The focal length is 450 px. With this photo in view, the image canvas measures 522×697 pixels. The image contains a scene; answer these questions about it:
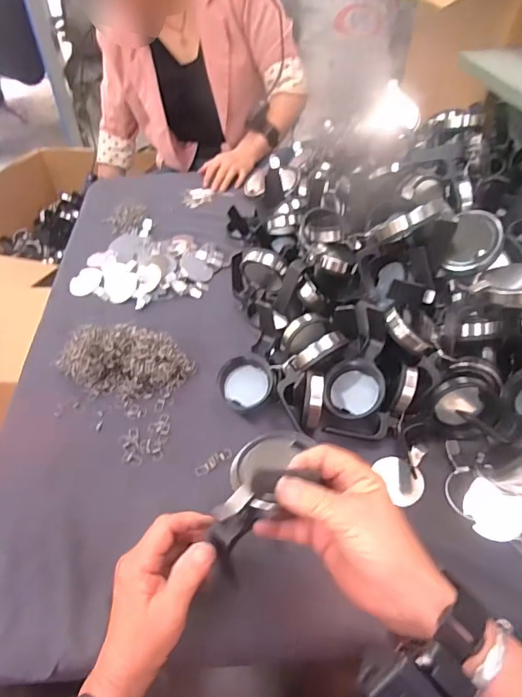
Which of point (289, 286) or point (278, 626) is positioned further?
point (289, 286)

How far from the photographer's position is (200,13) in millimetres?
1047

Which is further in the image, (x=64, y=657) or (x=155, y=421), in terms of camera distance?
(x=155, y=421)

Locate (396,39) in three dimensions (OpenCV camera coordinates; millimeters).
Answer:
(599, -1365, 2161)

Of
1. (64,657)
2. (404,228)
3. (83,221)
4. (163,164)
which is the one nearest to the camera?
(64,657)

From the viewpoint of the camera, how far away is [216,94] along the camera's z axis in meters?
1.11

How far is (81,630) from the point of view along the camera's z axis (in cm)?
37.6

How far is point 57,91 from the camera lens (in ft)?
7.02

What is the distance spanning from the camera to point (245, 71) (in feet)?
3.57

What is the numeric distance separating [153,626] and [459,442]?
0.38 m

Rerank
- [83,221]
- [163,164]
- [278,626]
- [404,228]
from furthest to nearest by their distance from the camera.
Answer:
1. [163,164]
2. [83,221]
3. [404,228]
4. [278,626]

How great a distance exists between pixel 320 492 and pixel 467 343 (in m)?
0.34

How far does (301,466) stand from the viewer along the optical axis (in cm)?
32.9

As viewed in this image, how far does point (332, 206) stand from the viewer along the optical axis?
79.8 cm

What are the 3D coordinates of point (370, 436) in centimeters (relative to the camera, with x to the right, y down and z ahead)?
(12.4, 10.3, 51.7)

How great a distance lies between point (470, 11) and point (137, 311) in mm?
950

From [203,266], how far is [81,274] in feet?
0.68

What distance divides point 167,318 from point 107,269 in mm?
162

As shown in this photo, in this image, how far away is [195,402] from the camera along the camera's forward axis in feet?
1.86

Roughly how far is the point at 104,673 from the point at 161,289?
53.6cm

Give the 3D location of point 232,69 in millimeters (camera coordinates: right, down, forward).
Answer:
(-67, -629, 1082)

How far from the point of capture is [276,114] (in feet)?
3.51

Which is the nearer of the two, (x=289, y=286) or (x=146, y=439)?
(x=146, y=439)
